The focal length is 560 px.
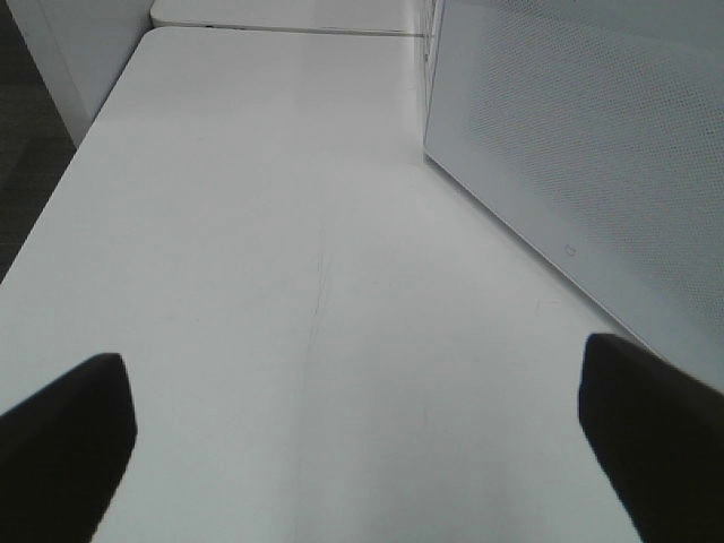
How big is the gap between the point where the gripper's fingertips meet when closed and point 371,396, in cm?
28.4

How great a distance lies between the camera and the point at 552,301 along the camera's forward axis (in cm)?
45.2

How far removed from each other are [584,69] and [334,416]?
11.13 inches

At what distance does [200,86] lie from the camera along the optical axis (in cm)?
66.7

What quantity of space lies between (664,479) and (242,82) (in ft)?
2.15

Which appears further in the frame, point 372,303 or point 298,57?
point 298,57

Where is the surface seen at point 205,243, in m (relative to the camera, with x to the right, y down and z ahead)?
(-0.137, -0.003, 0.494)

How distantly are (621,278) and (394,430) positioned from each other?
7.81 inches

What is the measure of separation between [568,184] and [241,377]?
0.912 ft

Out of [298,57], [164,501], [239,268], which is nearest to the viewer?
[164,501]

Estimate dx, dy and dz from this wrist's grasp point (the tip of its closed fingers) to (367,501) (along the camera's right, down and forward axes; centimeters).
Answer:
(0.4, 12.6, 22.7)

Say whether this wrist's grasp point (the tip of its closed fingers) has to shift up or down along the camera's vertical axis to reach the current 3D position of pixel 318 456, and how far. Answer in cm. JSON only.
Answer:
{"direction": "down", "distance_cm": 10.5}

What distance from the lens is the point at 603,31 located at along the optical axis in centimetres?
33.8

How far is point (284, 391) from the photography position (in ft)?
1.30

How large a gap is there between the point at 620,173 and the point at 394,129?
287 millimetres

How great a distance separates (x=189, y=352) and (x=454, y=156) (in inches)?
11.63

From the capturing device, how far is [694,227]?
13.26 inches

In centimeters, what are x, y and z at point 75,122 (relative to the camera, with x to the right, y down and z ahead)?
(-32.5, -14.2, 64.4)

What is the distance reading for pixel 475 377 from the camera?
1.331ft

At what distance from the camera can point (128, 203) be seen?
0.53 meters

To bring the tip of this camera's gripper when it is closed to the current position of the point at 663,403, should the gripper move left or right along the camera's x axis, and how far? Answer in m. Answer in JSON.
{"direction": "right", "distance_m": 0.050}

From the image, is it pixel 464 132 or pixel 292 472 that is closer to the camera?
pixel 292 472

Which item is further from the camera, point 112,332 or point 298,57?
point 298,57

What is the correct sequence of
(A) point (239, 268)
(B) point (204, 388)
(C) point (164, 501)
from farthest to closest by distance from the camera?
(A) point (239, 268) > (B) point (204, 388) > (C) point (164, 501)

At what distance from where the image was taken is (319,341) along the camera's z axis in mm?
426

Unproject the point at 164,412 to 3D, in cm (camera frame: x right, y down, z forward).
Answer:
(-13.4, 11.4, 38.7)

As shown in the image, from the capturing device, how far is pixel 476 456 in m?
0.37
